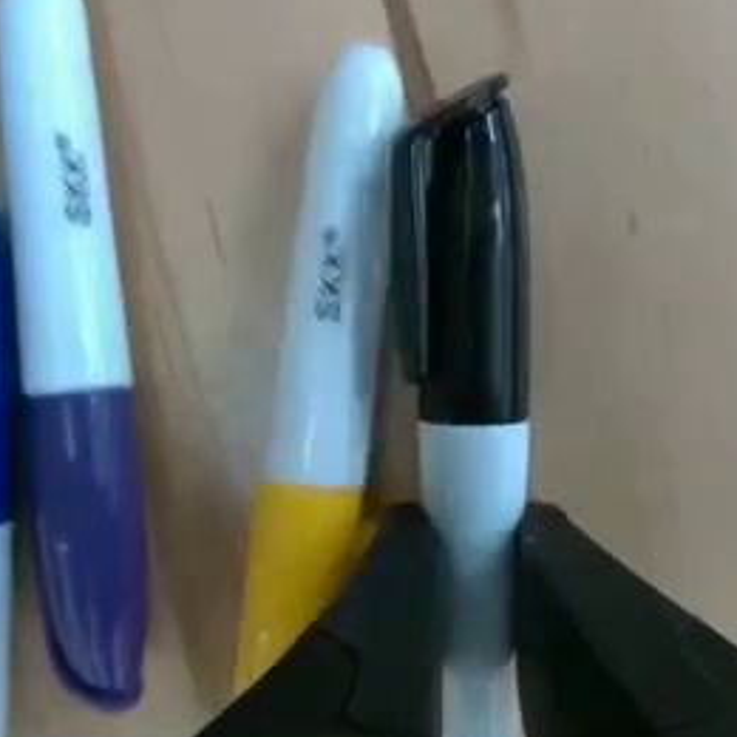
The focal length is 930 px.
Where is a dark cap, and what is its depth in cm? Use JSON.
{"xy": [454, 168], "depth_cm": 9.7}
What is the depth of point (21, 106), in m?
0.106
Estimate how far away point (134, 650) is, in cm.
11.0
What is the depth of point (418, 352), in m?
0.100
